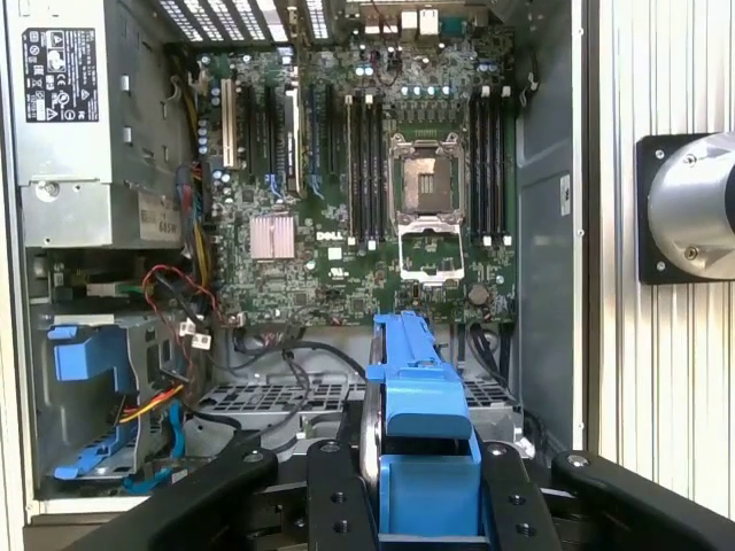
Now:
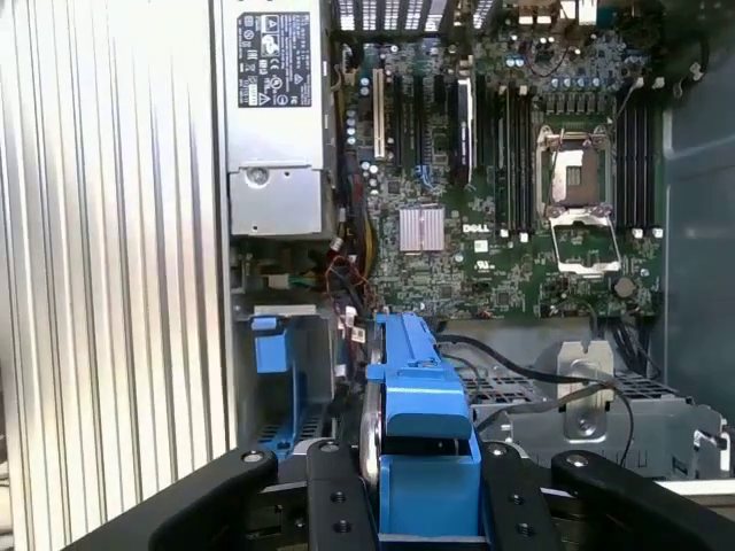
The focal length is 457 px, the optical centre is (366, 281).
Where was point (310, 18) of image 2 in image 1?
[96, 34]
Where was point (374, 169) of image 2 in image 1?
[227, 178]
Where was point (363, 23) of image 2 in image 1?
[208, 34]
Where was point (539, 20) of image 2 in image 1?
[386, 29]
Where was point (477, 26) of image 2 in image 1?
[320, 37]
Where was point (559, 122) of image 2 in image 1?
[412, 130]
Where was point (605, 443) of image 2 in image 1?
hidden
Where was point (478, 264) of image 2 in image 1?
[332, 271]
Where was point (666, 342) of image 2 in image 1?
[521, 349]
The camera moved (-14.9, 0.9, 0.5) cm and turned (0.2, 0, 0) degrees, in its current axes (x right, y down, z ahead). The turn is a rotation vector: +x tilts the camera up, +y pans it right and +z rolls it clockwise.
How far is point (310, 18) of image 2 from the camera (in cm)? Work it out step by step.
Same point in image 1: (96, 34)
Lens distortion: small
Without the rotation = (96, 34) rotated by (-0.2, 0, 0) degrees = (97, 36)
Shift in x = 97 - 310 = -213 px
Pixels from centre = 97 - 366 = -269 px
Depth = (focal length * move right - pixels from centre * move ahead) / shift = (457 * (-14.9) - (-269) * 0.5) / (-213) = (-6809.3 - (-134.5)) / (-213) = -6674.8 / (-213) = 31.3 cm
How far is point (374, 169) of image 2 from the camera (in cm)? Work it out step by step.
Same point in image 1: (227, 178)
Lens distortion: small
Without the rotation = (227, 178) rotated by (-0.2, 0, 0) degrees = (227, 180)
Shift in x = 227 - 374 = -147 px
Pixels from centre = 227 - 366 = -139 px
Depth = (focal length * move right - pixels from centre * move ahead) / shift = (457 * (-14.9) - (-139) * 0.5) / (-147) = (-6809.3 - (-69.5)) / (-147) = -6739.8 / (-147) = 45.8 cm
